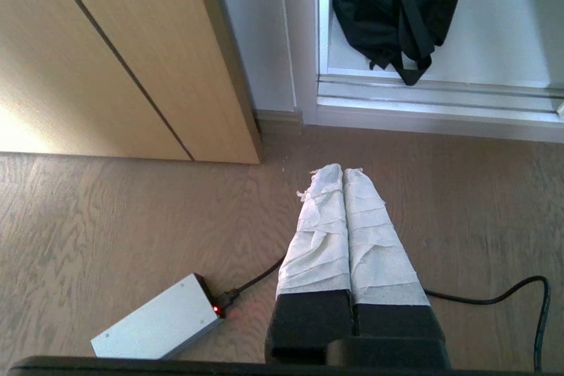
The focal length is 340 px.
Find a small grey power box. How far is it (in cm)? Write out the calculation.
Pixel: (155, 326)
Opposite edges: (142, 306), (173, 353)
Apparent span = √((173 - 142)² + (353 - 306)²) = 56 px
Physical span ≈ 10.6 cm
Distance = focal length · physical span / apparent span = 340 · 10.6 / 56 = 64.4 cm
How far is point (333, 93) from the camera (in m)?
0.782
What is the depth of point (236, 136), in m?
0.665
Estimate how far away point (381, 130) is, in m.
0.818
